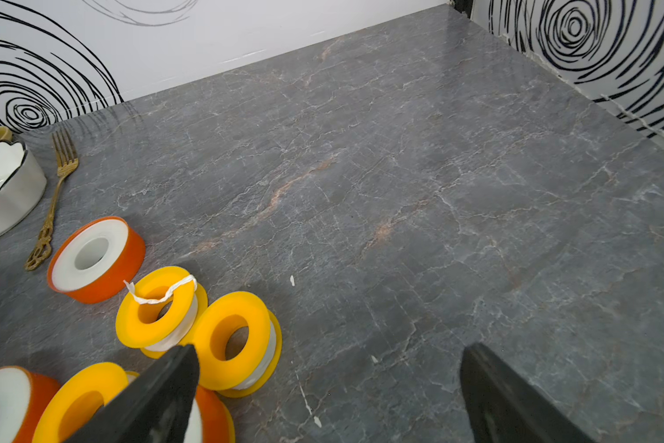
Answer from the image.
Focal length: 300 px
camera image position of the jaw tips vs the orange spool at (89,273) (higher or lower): lower
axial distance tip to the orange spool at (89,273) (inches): 5.2
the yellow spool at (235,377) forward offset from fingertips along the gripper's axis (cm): 5.1
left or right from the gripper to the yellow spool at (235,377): left
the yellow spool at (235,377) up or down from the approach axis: down
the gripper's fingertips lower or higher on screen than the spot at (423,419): higher
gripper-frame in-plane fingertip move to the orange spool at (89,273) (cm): 20.6 left, then 8.3 down
